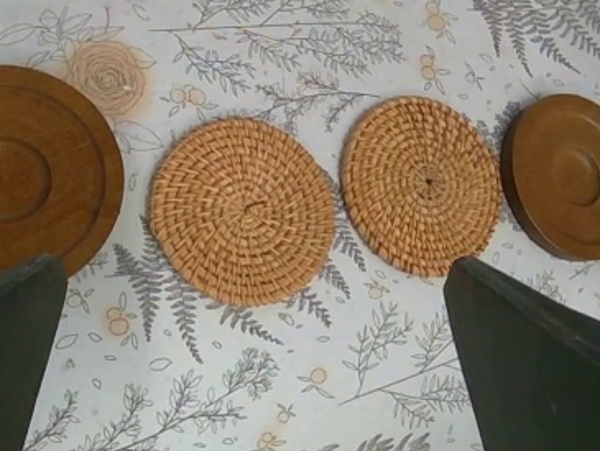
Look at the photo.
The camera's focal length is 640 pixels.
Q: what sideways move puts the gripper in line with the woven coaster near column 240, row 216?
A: Around 0.010 meters to the left.
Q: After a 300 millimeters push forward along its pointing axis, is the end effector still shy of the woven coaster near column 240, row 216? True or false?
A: False
